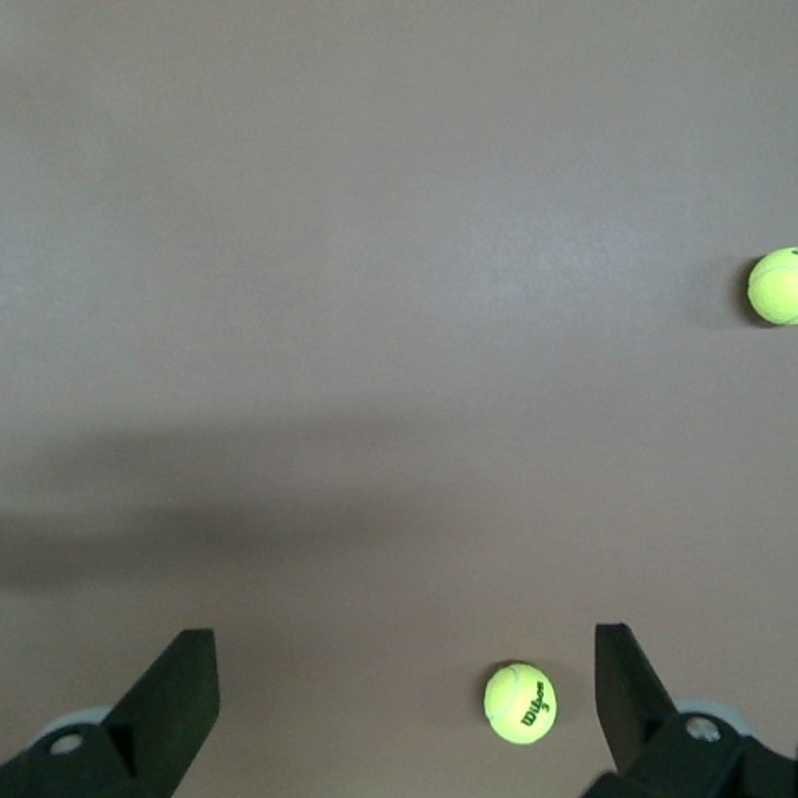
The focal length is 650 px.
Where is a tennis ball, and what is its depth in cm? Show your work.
Position in the image: (519, 702)
Edges: (491, 675), (548, 731)
Apparent size = sqrt((548 - 491)**2 + (731 - 675)**2) = 80 px
True size ~ 7.0 cm
Depth = focal length * true size / apparent size = 650 * 7.0 / 80 = 56.9 cm
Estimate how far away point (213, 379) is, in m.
0.601
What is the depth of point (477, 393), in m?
0.602
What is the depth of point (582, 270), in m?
0.588
